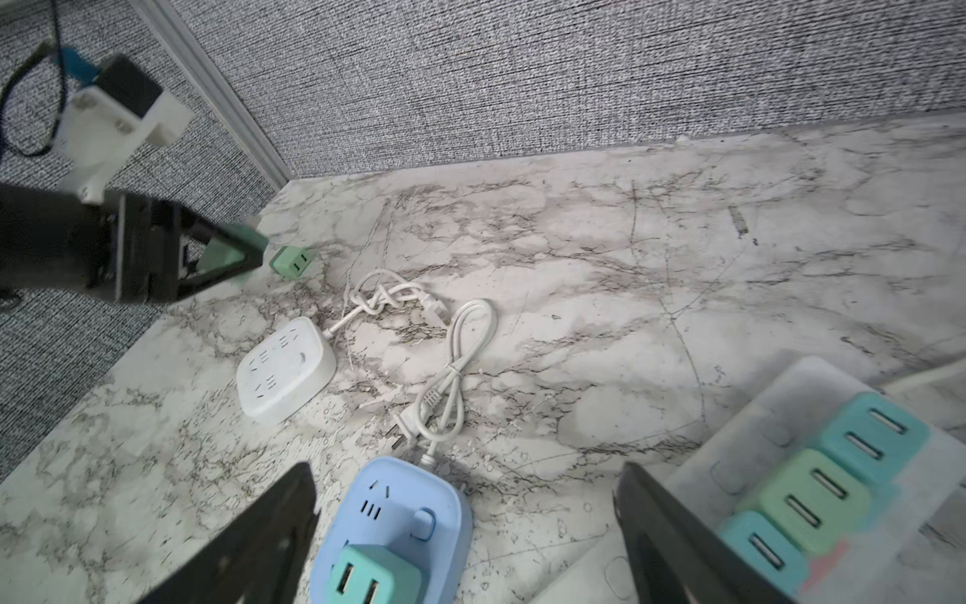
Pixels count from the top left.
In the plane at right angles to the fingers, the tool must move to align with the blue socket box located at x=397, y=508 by 5.5 cm to the left and 15.3 cm down.
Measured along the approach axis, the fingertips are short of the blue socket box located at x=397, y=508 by 9.2 cm.
